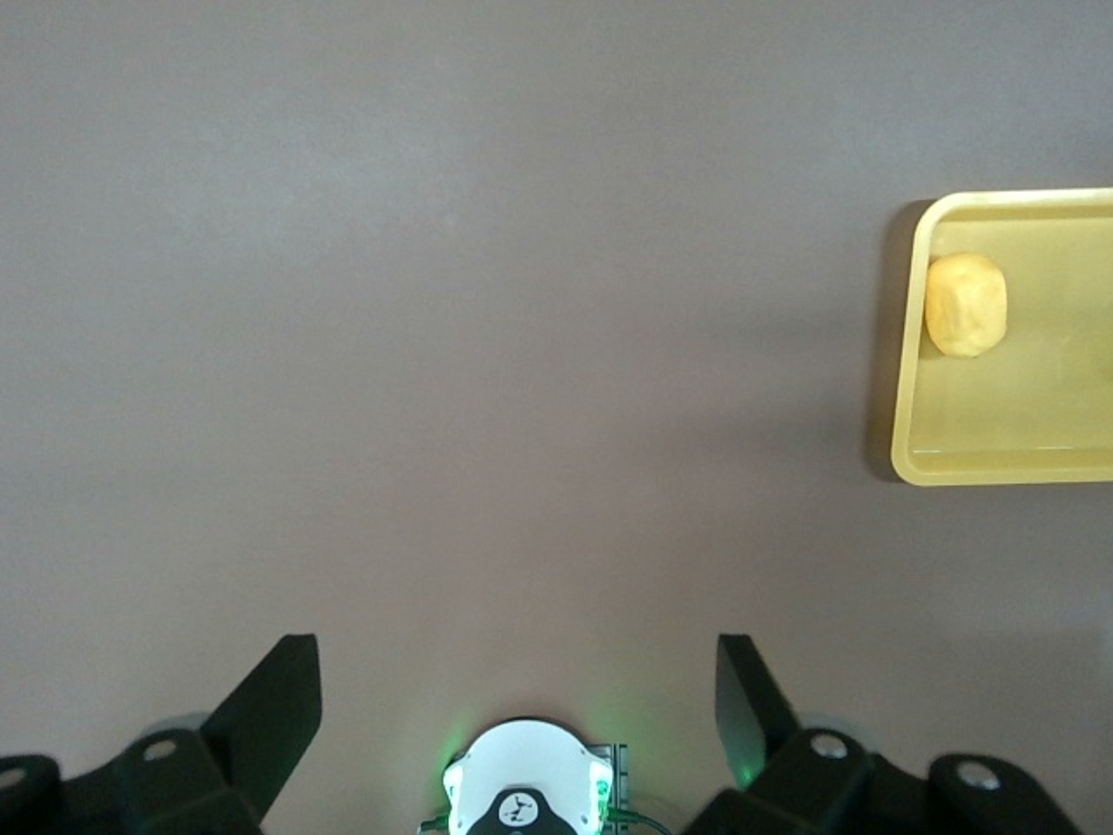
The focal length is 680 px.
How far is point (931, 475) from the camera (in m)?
0.62
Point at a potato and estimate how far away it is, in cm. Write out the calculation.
Position in the image: (966, 305)
Opposite edges: (966, 253), (966, 357)
Size in the image = 357 - 253 = 104 px
True size ≈ 8.7 cm
Depth = focal length · true size / size in the image = 680 · 8.7 / 104 = 56.9 cm
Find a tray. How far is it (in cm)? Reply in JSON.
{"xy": [1026, 437], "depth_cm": 62.4}
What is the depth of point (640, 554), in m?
0.66
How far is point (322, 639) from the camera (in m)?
0.69
